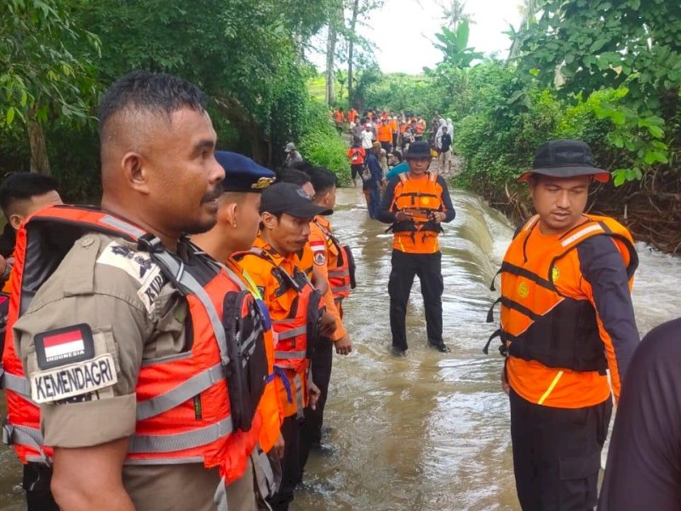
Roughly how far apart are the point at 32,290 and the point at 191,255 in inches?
16.8

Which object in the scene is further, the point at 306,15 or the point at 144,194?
the point at 306,15

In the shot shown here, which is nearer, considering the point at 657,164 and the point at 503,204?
the point at 657,164

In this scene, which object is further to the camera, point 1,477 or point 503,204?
point 503,204

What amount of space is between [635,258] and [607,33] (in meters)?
2.85

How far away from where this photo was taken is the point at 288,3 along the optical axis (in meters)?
14.2

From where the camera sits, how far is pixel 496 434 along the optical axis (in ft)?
15.2

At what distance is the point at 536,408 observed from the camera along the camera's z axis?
272 centimetres

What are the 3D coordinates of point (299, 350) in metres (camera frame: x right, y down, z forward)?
(-0.22, 0.50, 3.07)

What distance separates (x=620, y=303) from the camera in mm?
2373

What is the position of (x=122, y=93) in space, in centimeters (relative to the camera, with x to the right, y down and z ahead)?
(-55, -41, 148)

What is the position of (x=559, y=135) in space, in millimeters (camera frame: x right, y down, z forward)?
(5390, -2941, 14320)

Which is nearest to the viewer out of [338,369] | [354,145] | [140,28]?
[338,369]

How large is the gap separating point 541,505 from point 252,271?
5.77 ft

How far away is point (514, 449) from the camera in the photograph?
2879 millimetres

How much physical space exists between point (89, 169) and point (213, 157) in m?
16.0

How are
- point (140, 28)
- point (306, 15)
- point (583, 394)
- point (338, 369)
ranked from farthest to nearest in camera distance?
point (306, 15), point (140, 28), point (338, 369), point (583, 394)

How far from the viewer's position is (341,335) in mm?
3826

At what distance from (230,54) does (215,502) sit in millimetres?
12679

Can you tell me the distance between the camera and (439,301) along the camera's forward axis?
617 centimetres

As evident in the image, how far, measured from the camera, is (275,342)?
9.53ft

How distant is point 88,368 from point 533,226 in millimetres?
2396

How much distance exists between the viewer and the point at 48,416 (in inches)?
48.3
